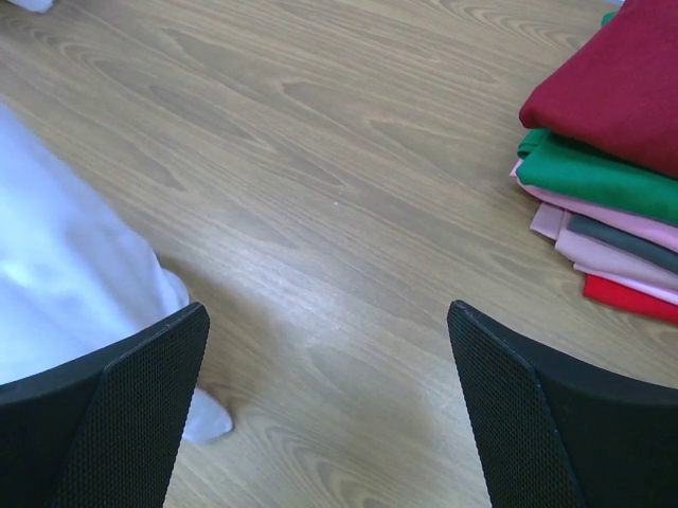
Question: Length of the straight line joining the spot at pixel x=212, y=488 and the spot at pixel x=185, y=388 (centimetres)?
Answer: ~23.1 cm.

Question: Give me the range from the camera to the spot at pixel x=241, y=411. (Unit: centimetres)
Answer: ~32.7 cm.

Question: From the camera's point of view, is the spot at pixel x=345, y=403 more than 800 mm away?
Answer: No.

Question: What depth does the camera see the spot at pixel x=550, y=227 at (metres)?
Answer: ~0.332 m.

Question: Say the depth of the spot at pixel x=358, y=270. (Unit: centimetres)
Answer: ~35.4 cm.

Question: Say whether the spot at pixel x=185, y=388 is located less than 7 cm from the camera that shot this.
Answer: No.

